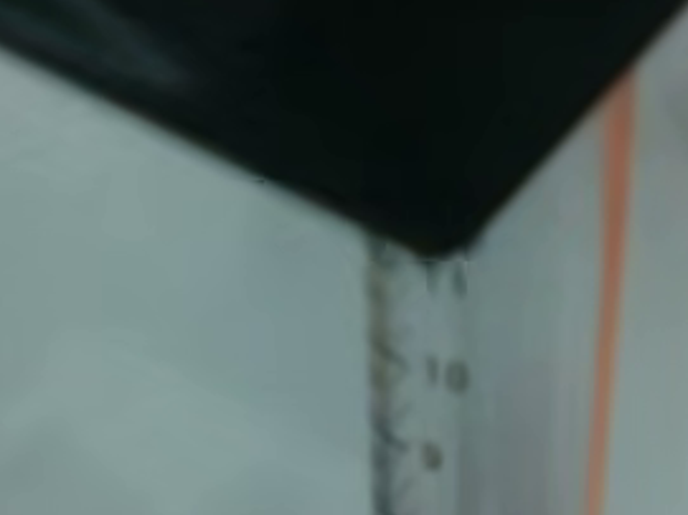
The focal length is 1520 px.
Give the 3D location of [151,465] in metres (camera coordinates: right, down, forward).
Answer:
(-0.038, 0.042, 0.306)

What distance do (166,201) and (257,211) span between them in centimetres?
2.1

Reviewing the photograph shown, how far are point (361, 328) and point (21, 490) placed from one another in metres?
0.078

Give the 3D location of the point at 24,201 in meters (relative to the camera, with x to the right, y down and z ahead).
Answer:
(-0.068, -0.012, 0.331)

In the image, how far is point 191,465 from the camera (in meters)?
0.304

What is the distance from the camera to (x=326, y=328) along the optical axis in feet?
0.991

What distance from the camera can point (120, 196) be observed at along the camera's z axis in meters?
0.324

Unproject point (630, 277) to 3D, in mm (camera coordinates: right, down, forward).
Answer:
(53, 4, 279)

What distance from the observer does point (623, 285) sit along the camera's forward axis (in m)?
0.278

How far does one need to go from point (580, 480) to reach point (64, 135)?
13.6cm

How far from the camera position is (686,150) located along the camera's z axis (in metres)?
0.283

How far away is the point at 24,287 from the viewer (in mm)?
326

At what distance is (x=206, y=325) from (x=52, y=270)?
0.125ft

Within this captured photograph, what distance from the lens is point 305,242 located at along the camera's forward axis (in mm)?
308

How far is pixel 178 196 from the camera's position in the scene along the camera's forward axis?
1.050 ft

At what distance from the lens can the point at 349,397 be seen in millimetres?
297
